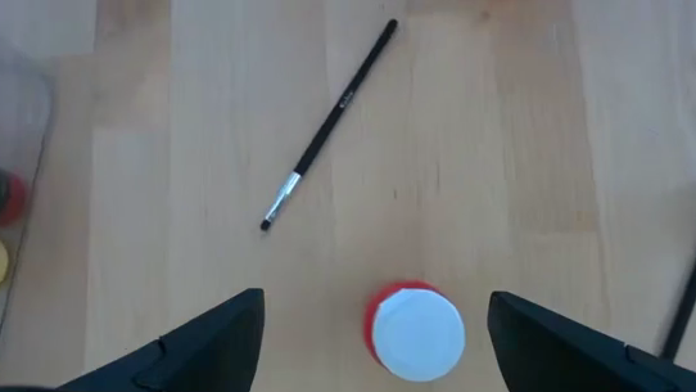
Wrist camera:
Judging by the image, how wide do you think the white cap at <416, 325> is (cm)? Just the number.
2.7

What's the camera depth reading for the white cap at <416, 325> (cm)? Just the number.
12.3

